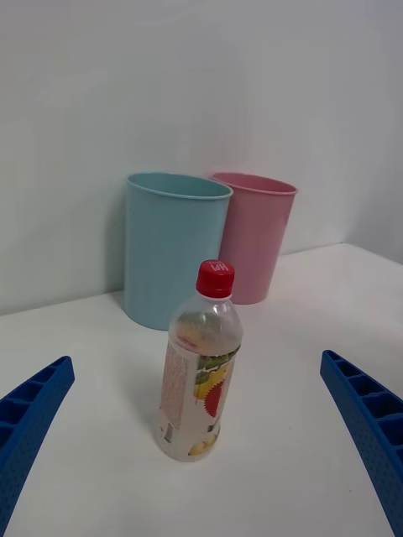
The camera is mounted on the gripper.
the bottle, width
Answer in a sentence.
Answer:
A grasp on the bottle requires a jaw opening of about 61 millimeters.
